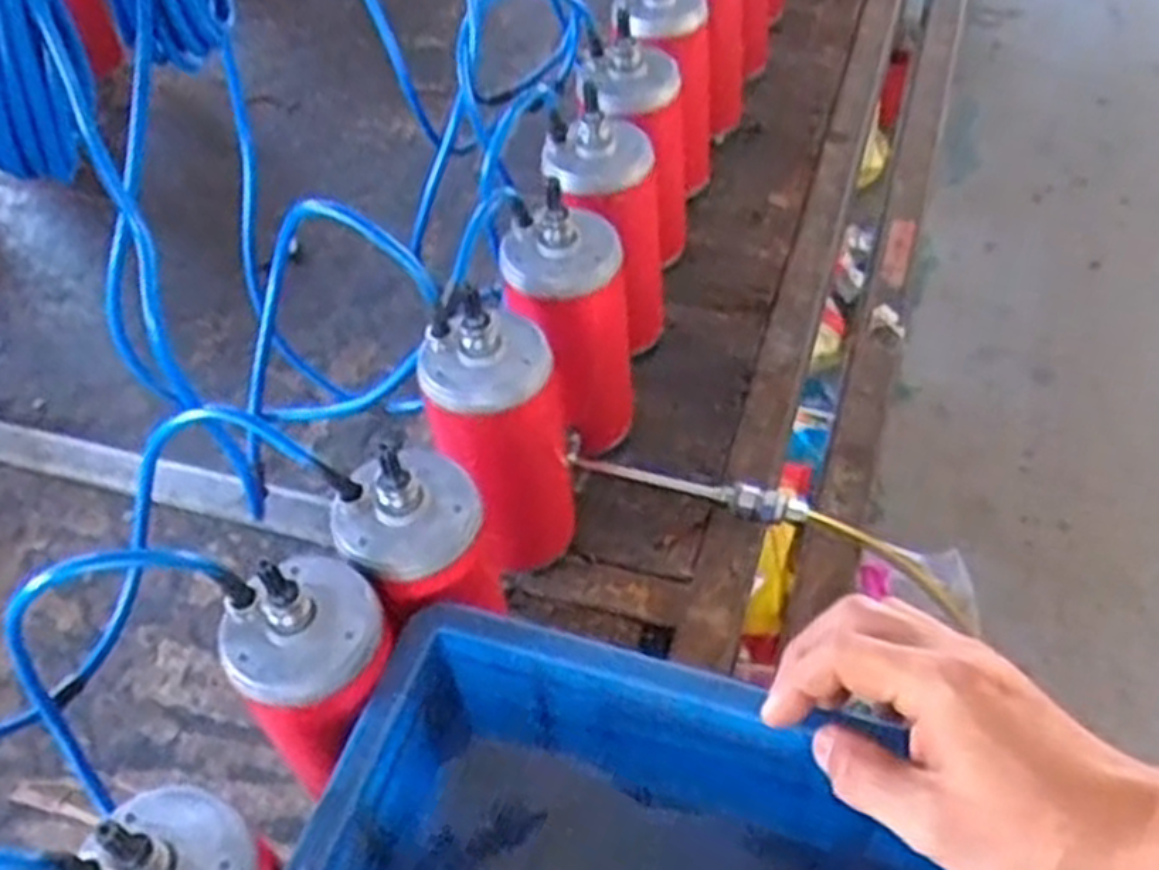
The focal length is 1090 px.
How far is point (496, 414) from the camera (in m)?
0.64
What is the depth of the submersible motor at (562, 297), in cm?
72.4
